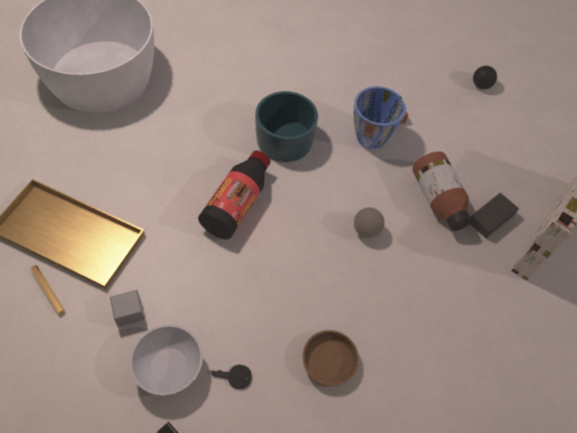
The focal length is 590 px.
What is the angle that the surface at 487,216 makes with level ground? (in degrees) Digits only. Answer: 0
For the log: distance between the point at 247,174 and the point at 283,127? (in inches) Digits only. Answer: 5.5
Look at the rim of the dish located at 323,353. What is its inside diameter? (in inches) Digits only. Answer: 2.4
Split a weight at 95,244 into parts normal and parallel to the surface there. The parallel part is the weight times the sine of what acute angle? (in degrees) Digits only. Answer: 0
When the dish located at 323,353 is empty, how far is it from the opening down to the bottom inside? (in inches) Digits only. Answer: 0.5
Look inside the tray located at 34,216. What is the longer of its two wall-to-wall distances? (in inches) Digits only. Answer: 6.8
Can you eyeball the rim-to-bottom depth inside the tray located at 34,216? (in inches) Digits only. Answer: 0.4
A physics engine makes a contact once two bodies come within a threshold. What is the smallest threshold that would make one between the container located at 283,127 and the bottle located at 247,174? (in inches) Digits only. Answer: 0.8
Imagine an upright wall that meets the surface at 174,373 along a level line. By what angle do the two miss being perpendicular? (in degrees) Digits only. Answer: 0
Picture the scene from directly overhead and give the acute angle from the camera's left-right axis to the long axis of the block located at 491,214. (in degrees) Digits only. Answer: 40
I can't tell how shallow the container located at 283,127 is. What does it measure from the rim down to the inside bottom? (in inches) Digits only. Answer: 2.1
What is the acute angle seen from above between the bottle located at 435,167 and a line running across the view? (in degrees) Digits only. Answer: 73
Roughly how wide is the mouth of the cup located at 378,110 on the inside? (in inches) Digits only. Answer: 2.6
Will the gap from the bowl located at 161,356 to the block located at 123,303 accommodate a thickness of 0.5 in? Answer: Yes.
